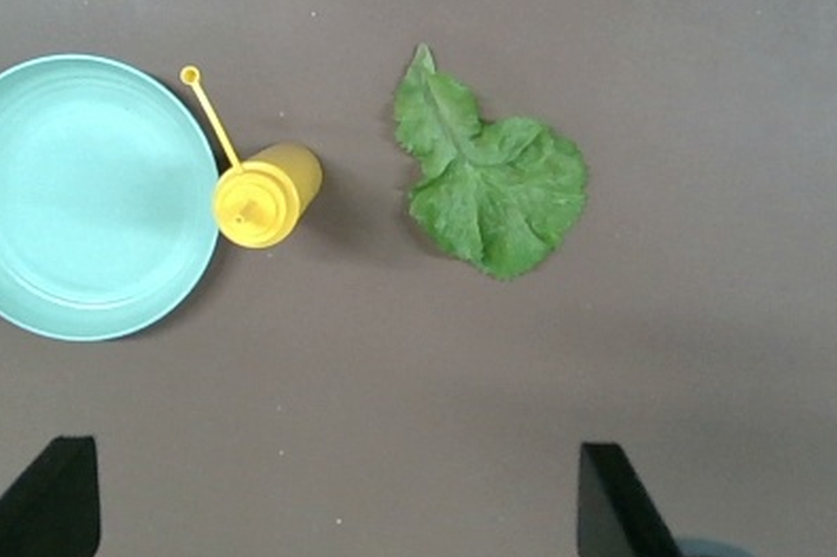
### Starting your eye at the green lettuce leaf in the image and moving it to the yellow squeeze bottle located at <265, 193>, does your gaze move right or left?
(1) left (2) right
(1) left

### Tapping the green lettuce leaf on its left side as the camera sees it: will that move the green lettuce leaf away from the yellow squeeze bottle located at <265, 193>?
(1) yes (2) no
(1) yes

